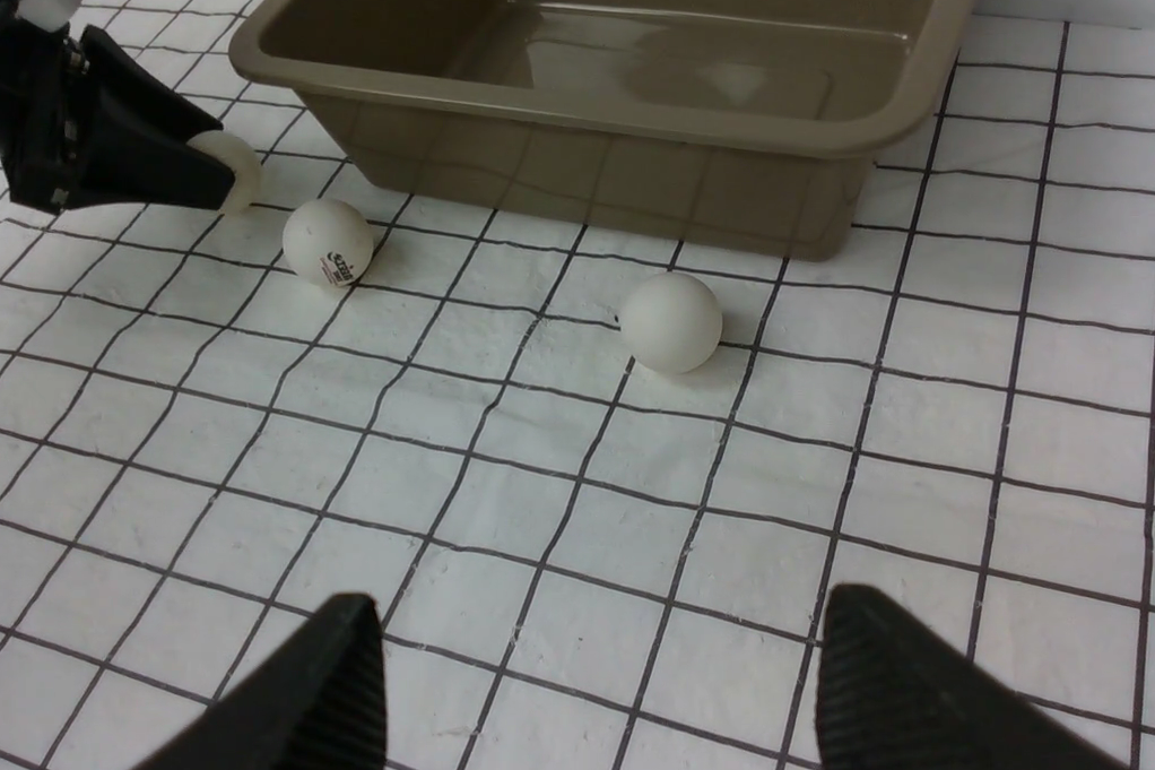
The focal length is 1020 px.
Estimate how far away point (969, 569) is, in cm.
34.0
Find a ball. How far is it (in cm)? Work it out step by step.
Location: (670, 317)
Endpoints: (630, 351), (715, 295)
Size in pixels = √((715 − 630)² + (351 − 295)²) = 102 px
Physical size ≈ 3.9 cm
Distance = focal length × physical size / size in pixels = 1020 × 3.9 / 102 = 39.0 cm
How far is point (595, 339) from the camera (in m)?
0.43
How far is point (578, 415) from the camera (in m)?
0.41
